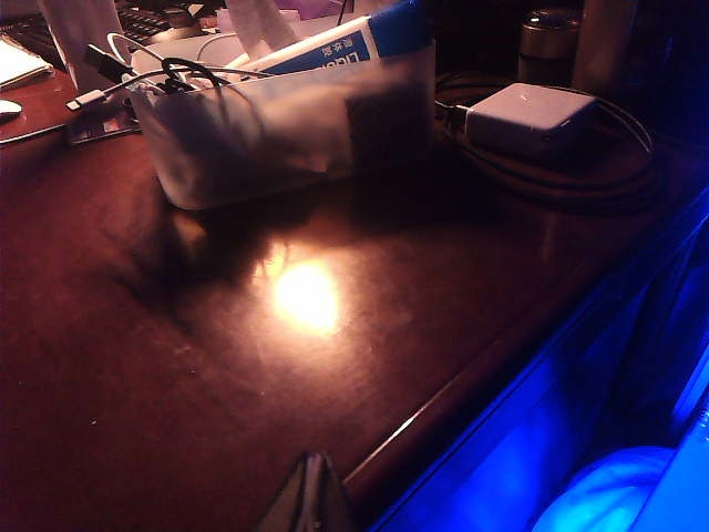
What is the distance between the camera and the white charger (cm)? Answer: 38.7 cm
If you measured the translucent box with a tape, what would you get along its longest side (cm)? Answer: 21.1 cm
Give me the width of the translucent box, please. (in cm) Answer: 8.3 cm
